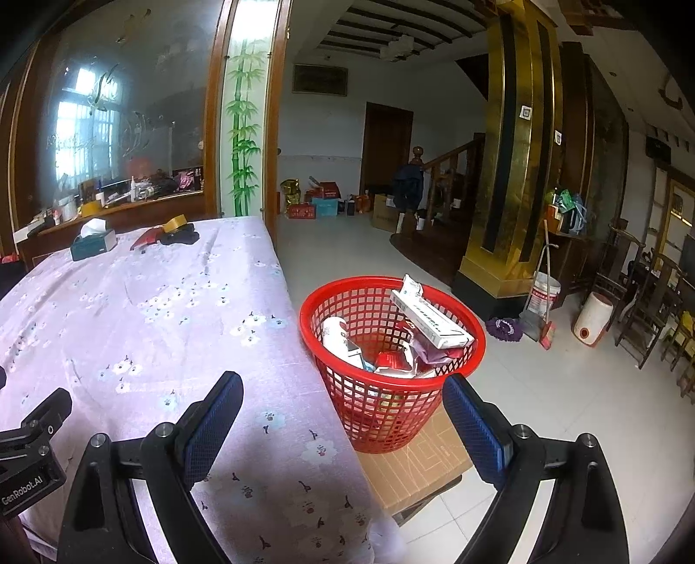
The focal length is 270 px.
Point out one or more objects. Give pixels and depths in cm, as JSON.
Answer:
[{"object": "long white carton", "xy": [428, 319], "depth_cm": 29.1}, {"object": "white bottle", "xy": [337, 336], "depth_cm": 31.3}, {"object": "flat cardboard box", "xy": [417, 469], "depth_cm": 30.1}, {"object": "red plastic basket", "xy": [382, 408], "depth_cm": 24.9}]

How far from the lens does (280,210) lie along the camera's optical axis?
4.139 meters

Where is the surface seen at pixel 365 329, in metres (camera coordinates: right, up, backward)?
(0.034, -0.042, -0.387)

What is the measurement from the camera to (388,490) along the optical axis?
276 millimetres

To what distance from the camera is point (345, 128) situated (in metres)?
3.889

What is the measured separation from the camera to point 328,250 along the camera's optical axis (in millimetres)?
2805

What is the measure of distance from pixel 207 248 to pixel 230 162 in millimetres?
695

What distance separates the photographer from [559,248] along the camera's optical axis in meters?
1.618

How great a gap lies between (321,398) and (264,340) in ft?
0.313

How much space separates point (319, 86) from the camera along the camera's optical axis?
335.9 cm

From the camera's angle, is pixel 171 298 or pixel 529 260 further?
pixel 529 260

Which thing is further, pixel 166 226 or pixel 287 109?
pixel 287 109

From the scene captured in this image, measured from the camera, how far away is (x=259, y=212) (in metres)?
1.163

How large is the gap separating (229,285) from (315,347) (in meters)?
0.224

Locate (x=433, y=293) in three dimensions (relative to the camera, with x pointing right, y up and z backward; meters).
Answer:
(0.126, 0.009, -0.357)

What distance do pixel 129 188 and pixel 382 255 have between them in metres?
2.399

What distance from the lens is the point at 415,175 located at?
2.615 m

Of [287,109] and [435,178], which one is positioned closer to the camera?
[435,178]
